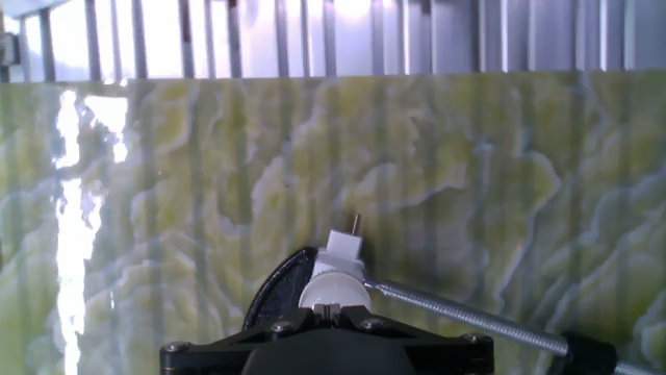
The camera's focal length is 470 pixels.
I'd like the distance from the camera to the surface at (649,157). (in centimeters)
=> Maybe 39.0 cm.
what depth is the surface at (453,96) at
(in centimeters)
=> About 39.1 cm from the camera.
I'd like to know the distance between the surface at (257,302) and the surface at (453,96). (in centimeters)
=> About 23.7 cm.
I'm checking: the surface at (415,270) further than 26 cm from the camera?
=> Yep
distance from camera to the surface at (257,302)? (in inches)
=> It's roughly 15.5 in from the lens.
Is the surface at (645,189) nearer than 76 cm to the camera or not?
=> Yep
